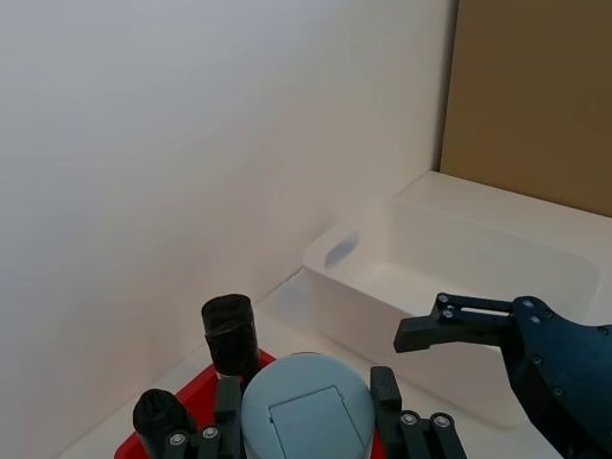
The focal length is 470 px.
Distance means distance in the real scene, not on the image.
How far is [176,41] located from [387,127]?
44.2cm

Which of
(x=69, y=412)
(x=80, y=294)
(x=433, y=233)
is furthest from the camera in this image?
(x=433, y=233)

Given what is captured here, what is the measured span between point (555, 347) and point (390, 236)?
475mm

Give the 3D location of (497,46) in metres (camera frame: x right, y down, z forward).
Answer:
(0.325, -0.310, 0.810)

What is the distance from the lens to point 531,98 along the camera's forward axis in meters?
0.809

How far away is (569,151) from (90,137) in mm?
755

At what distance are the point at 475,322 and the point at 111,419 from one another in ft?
1.502

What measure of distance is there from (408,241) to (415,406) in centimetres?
23.8

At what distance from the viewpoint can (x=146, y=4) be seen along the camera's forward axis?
0.414 metres

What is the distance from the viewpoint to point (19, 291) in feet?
1.320

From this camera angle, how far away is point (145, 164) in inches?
18.22

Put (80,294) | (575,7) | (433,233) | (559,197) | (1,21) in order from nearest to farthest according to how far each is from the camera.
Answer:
(1,21) → (80,294) → (433,233) → (575,7) → (559,197)

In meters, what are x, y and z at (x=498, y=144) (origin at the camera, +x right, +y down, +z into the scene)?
(0.355, -0.156, 0.877)

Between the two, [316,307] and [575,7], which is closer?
[316,307]

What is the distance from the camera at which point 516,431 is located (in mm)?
492

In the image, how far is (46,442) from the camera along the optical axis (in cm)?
47.1

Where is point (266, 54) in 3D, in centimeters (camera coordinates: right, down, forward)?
(-4.6, -20.2, 54.2)

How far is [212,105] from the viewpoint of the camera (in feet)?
1.657

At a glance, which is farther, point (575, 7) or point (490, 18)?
point (490, 18)

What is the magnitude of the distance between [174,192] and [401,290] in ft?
1.148

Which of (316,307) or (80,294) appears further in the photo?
(316,307)

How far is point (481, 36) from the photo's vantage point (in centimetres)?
81.8

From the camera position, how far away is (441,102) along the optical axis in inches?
36.68
